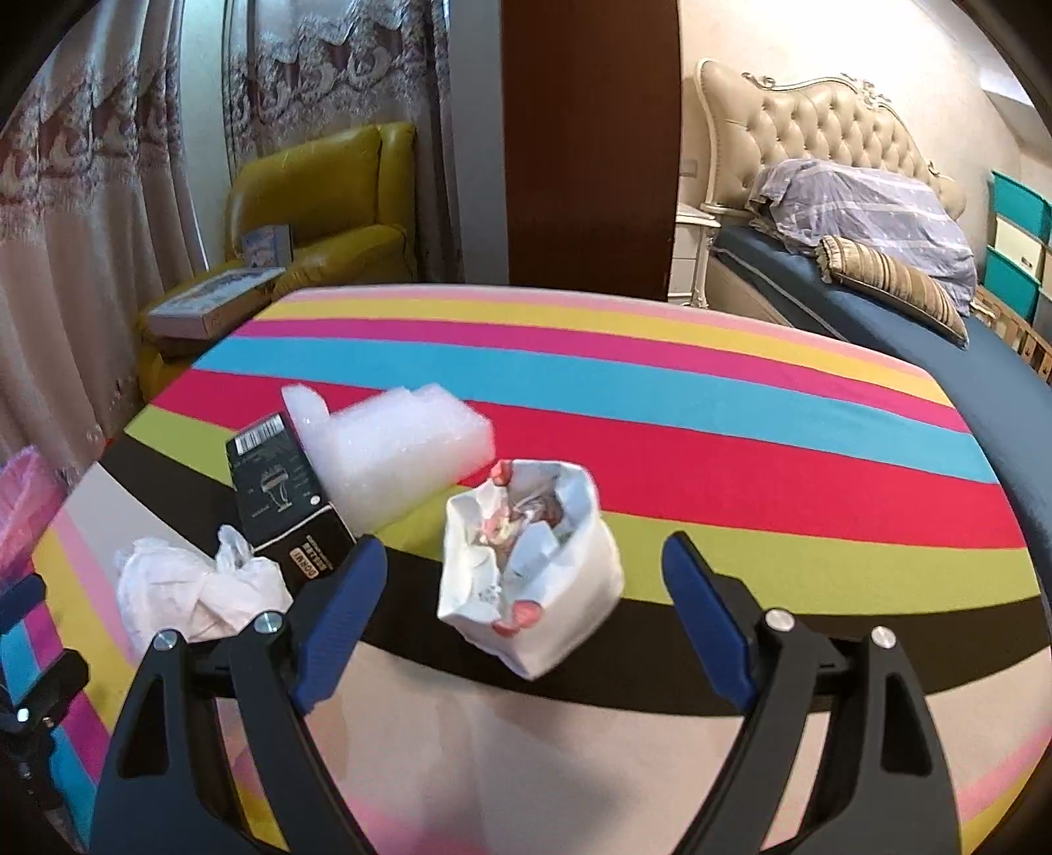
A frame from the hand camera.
[request] Is a right pan the correct fix for the black box seen at (290, 523) being off-centre?
(A) yes (B) no
[reply] B
[request] Of two statements, 'the black box seen at (290, 523) is left of the centre' and 'the black box seen at (290, 523) is right of the centre', which is true, the first or the second?
(A) the second (B) the first
[reply] B
